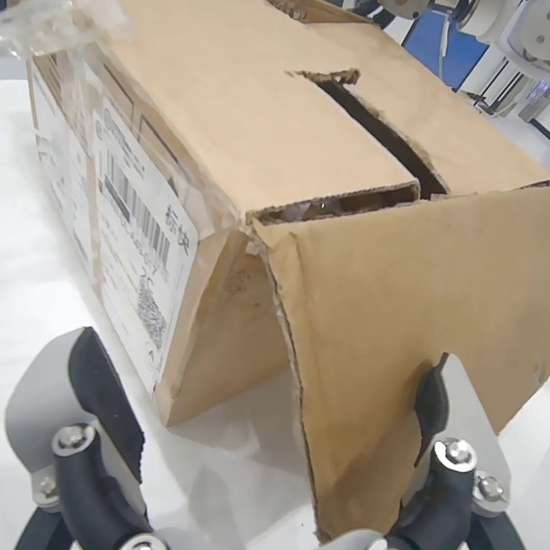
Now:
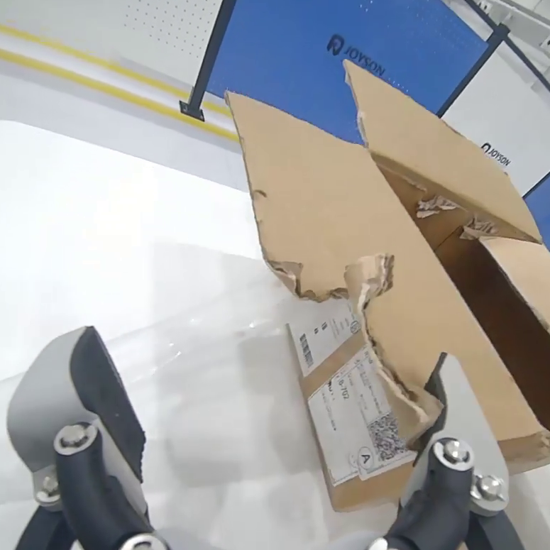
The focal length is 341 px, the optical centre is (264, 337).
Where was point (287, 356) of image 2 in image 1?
[76, 265]
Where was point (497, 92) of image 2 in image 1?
out of view
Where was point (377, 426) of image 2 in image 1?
[142, 308]
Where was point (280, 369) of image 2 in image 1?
[66, 284]
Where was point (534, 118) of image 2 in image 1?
out of view
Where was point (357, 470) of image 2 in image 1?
[154, 374]
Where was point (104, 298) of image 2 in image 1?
out of view
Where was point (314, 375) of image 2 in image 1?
[95, 275]
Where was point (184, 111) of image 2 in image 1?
out of view
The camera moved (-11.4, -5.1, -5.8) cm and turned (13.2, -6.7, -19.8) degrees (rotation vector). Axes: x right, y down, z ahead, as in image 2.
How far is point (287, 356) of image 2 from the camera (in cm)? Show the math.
Match in image 1: (76, 265)
Lens distortion: too large to triangulate
Estimated depth ≈ 32.3 cm
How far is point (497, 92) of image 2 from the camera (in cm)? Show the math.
Match in image 1: out of view, so can't triangulate
Estimated depth ≈ 203.5 cm
